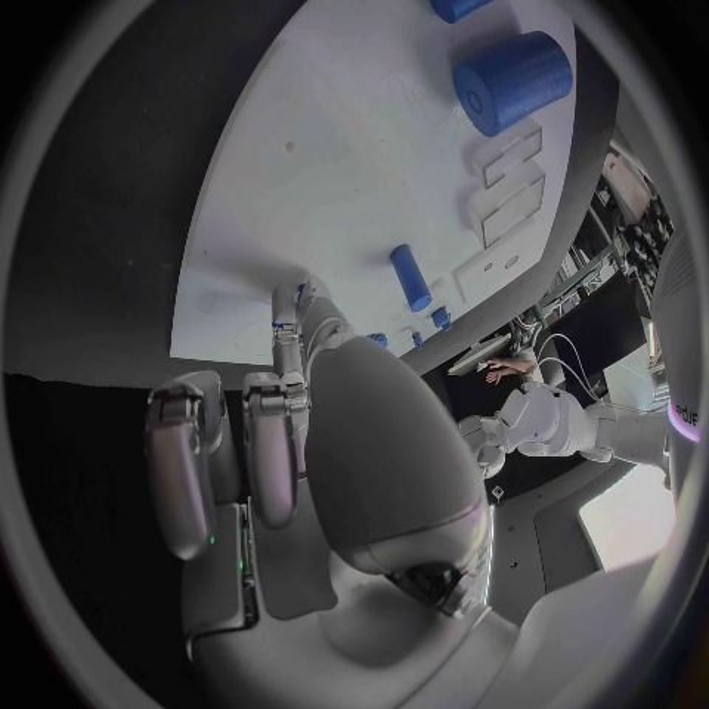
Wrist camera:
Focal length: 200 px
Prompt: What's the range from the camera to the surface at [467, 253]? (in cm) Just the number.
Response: 17.9

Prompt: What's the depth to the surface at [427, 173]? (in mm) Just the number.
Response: 98

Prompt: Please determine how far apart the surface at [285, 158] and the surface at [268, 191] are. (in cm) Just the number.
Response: 1.5

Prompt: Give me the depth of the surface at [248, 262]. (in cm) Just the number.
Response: 10.1

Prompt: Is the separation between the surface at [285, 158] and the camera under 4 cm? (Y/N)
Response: N

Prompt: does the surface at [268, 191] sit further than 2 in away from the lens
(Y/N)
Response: Y

